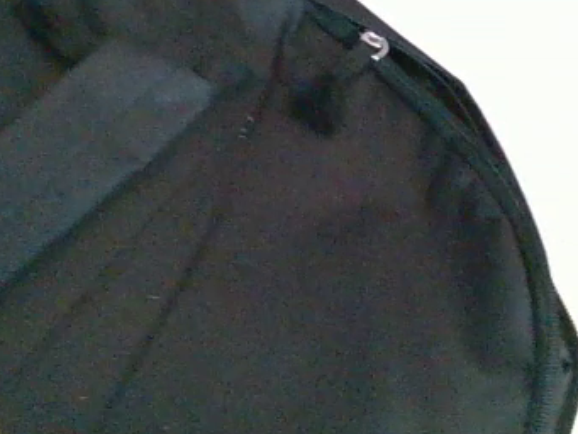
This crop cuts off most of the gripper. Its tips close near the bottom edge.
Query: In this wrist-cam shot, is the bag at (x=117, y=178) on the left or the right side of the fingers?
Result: Left, that's it.
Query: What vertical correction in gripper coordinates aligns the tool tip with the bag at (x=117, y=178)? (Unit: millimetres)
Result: Move the gripper 30 mm down.
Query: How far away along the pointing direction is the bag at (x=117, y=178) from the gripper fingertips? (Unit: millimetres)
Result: 140 mm from the fingertips.
